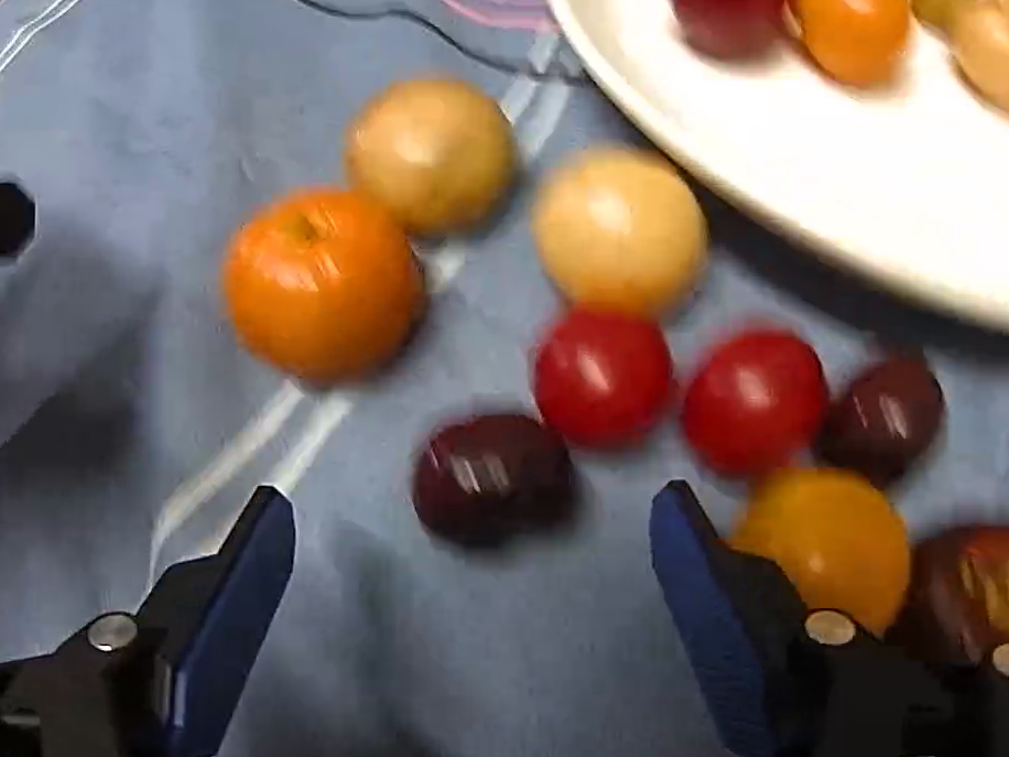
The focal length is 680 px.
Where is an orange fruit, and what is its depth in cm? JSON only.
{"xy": [319, 272], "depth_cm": 14.1}
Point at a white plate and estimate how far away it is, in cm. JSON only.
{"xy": [987, 217], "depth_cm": 14.6}
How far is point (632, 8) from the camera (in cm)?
19.7
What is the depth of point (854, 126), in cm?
16.8
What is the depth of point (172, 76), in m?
0.241
